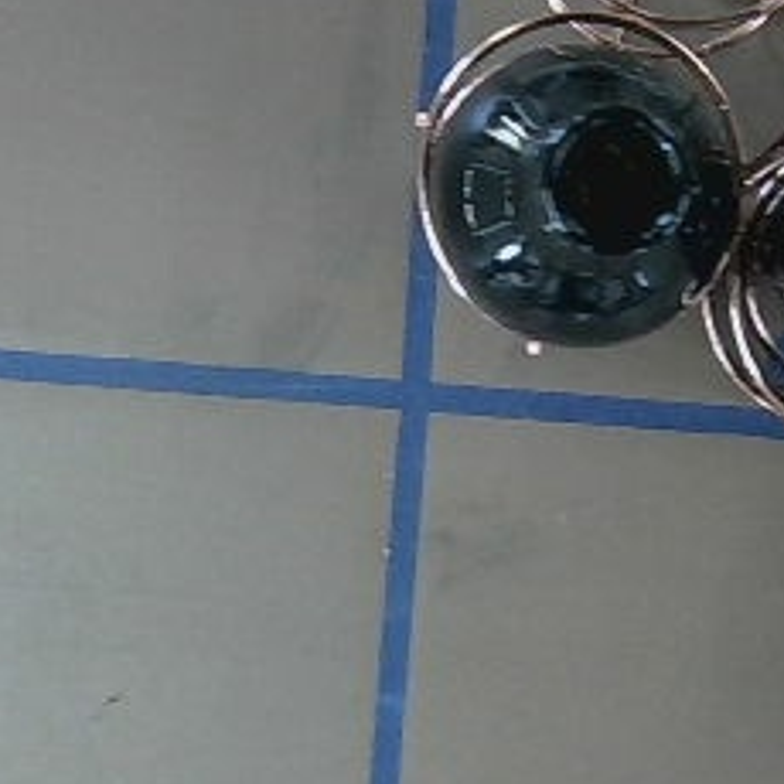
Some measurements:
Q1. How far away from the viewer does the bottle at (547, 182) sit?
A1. 349 mm.

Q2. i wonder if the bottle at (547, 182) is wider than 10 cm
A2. No.

